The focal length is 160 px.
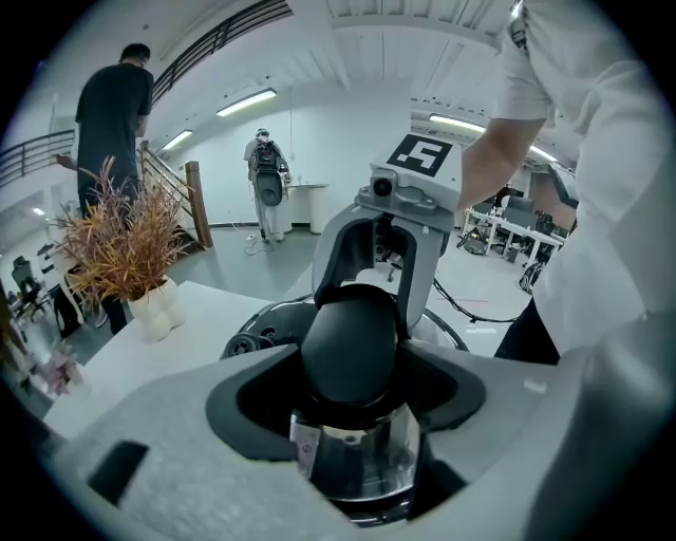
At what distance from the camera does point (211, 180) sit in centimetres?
272.6

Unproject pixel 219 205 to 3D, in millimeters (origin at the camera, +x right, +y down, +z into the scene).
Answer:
(-2825, -1452, 2996)

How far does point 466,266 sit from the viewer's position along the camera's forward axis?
2060 millimetres

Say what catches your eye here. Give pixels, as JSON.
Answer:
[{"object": "small pale label", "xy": [304, 448]}]

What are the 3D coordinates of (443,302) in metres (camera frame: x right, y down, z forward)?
(1.008, 0.343, 1.412)

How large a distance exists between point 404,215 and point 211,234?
3847mm

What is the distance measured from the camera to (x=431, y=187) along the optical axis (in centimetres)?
12.2

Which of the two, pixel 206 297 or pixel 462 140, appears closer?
pixel 206 297

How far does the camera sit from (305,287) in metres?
1.29

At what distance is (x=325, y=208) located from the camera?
236.0 cm

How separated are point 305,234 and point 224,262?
4.226 feet

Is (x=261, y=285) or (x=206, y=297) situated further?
(x=261, y=285)

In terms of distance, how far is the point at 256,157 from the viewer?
4.847ft

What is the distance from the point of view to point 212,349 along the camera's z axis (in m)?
0.17

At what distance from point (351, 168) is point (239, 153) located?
2284 millimetres

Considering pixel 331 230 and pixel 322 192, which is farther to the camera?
pixel 322 192

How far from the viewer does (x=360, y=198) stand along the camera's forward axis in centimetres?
15.3

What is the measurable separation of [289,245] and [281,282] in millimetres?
842
